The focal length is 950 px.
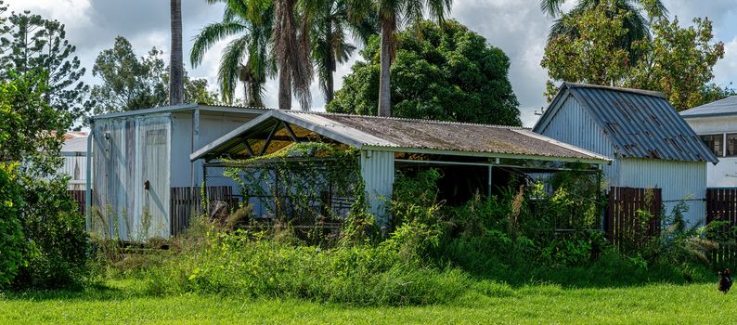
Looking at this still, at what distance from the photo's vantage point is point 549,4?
3625 centimetres

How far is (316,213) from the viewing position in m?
16.6

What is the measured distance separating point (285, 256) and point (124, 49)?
4986 cm

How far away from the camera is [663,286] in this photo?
1522 cm

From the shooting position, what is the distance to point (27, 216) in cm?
1519

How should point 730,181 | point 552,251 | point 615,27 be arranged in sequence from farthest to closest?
1. point 615,27
2. point 730,181
3. point 552,251

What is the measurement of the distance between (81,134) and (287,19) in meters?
9.23

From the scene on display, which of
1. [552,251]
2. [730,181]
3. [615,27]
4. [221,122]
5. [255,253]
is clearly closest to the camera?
[255,253]

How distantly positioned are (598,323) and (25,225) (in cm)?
907

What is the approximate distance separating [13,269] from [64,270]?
5.65 m

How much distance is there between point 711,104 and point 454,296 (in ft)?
60.9

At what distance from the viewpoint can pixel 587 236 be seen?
685 inches

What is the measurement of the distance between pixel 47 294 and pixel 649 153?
1320cm

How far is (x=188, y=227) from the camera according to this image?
17672mm

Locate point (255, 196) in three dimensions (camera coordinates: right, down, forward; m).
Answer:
(-2.16, 0.65, 18.11)

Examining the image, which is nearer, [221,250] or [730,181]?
[221,250]

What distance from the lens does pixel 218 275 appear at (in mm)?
13805

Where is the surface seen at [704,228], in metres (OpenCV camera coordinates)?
(6.35, 1.26, 17.91)

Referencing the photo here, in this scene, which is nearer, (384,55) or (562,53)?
(384,55)

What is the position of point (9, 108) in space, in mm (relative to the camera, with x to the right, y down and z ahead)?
(-4512, -683, 11891)

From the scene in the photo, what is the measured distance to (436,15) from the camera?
28.4 meters

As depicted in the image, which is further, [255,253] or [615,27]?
[615,27]

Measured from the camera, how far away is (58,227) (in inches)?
606
